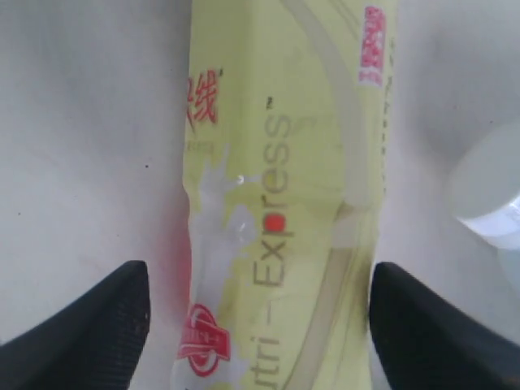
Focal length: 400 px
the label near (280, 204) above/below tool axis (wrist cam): up by 31mm
